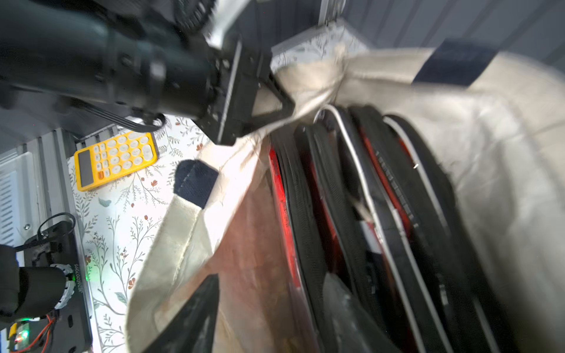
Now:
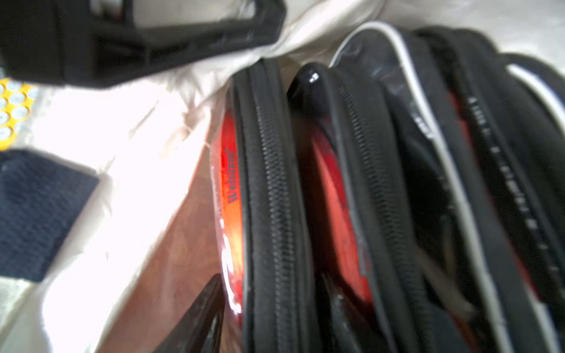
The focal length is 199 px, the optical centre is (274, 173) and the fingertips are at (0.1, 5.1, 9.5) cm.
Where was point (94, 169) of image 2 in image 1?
[217, 169]
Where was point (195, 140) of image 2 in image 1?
[255, 157]
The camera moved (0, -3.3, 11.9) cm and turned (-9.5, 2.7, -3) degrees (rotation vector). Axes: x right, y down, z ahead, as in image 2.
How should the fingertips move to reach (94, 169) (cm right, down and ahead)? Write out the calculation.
Match in image 1: (217, 169)
Lens distortion: small
Without the rotation = (217, 169) rotated by (9.5, -2.7, 3) degrees = (207, 132)
Disparity in x = 207 − 94 = 113 px
Pixels from centre = 207 − 274 = -67 px
Depth = (focal length × move right − pixels from centre × move ahead) ÷ disparity = (199 × 0 − (-67) × 11.9) ÷ 113 = (0 − (-797.3)) ÷ 113 = 797.3 ÷ 113 = 7.1 cm
Right of the camera = (x − centre x) × depth ÷ focal length = (94 − 274) × 7.1 ÷ 199 = -6.4 cm
Down from the camera = (y − centre y) × depth ÷ focal length = (169 − 173) × 7.1 ÷ 199 = -0.1 cm
Offset = (right, down, depth) − fingertips = (-6.4, -0.1, 7.1) − (0.1, 5.1, 9.5) = (-6.5, -5.2, -2.4) cm
Between the fingers? no
